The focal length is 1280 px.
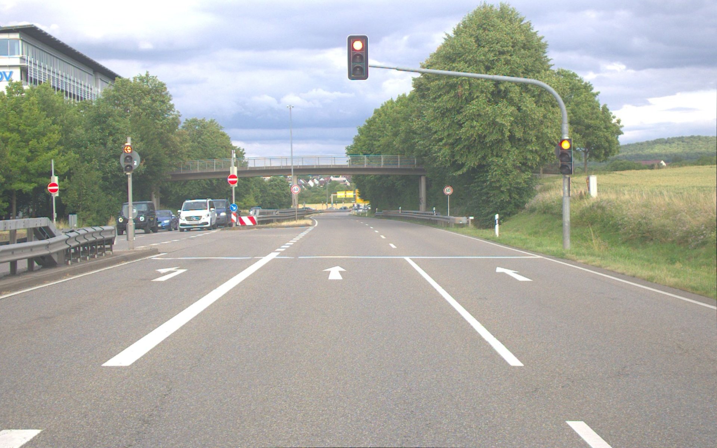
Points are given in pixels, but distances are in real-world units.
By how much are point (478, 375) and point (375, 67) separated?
2841cm

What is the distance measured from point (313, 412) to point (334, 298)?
10324 millimetres

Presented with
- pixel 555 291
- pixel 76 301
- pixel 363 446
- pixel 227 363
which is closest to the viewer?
pixel 363 446

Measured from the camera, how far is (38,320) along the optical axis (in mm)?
16055

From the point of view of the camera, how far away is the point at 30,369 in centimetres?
1165

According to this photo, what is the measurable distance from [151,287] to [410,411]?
13.2 meters

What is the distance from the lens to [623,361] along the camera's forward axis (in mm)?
12300

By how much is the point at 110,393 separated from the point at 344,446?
2.77 metres

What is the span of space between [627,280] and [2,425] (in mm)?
17501

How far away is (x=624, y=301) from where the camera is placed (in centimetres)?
1955

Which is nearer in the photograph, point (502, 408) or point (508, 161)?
point (502, 408)

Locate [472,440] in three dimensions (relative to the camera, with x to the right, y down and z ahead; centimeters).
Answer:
(74, 140, 814)

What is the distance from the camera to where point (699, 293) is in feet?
69.4

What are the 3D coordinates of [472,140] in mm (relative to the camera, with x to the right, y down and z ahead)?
(6975, -4685, 76606)

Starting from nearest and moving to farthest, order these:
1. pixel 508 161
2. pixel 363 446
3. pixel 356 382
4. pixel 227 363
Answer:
pixel 363 446 < pixel 356 382 < pixel 227 363 < pixel 508 161

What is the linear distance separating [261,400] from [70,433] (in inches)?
71.7

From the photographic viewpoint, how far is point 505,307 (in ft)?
59.5

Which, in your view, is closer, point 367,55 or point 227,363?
point 227,363

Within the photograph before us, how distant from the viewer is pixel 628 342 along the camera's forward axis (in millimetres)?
13807

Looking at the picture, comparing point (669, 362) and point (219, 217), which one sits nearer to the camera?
point (669, 362)

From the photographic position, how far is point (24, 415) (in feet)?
29.6

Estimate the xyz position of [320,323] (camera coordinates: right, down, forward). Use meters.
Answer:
(-0.43, 1.26, 15.53)

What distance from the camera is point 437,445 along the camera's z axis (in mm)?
8027
